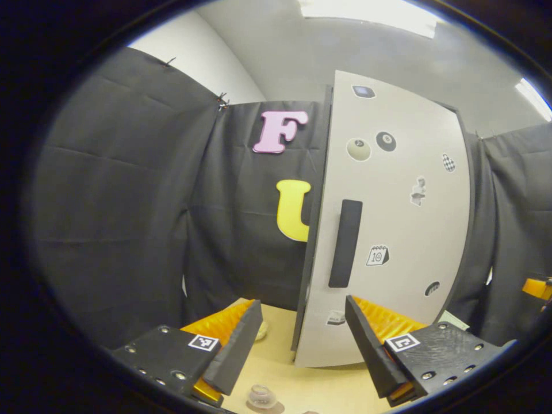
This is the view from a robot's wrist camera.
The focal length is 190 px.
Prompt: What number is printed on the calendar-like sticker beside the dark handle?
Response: The number 10

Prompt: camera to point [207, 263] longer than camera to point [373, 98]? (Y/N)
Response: Y.

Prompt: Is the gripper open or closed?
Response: It is open.

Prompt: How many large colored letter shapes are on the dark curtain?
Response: There are two large letter shapes on the curtain.

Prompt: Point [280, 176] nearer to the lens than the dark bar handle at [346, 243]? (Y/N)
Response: N.

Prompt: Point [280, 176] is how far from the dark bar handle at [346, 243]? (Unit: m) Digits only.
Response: 0.666

